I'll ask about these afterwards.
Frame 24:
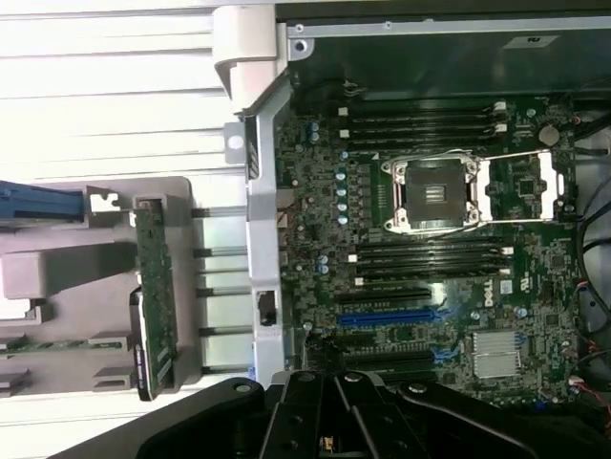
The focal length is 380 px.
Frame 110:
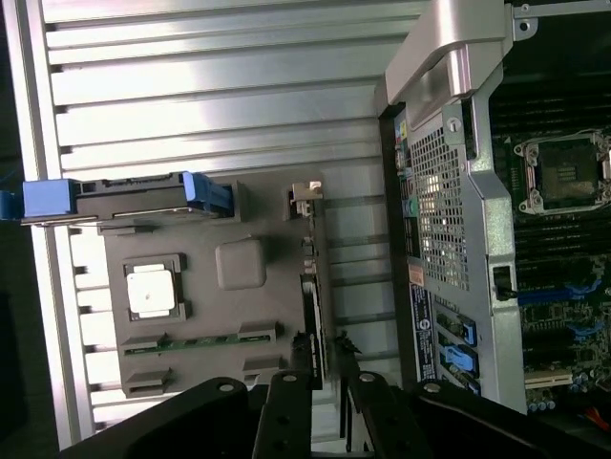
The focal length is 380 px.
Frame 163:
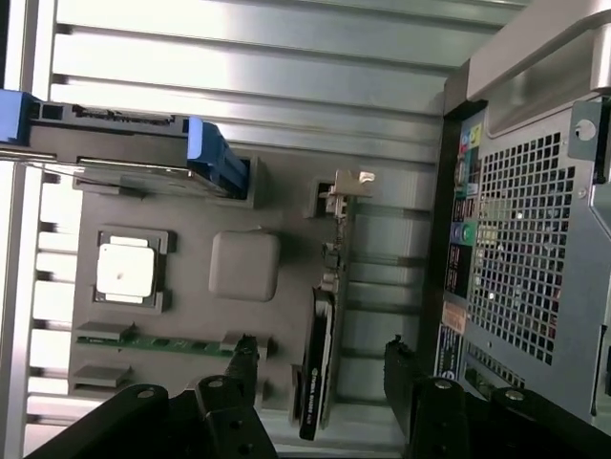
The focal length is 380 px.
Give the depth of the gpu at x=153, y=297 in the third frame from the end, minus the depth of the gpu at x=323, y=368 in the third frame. 0.081 metres.
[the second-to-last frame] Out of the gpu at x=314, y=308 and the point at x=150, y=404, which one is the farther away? The point at x=150, y=404.
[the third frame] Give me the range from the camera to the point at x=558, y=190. Roughly 0.179 metres.
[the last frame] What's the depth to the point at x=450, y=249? Roughly 0.292 metres.
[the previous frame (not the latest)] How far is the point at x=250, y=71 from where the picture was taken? Roughly 0.371 metres.
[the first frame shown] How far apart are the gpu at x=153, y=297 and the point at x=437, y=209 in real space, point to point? Roughly 0.270 metres.
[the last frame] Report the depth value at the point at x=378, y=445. Roughly 0.312 metres.
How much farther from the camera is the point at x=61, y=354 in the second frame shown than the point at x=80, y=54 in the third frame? 0.066 metres.
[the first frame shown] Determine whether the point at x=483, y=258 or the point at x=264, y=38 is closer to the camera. The point at x=264, y=38.
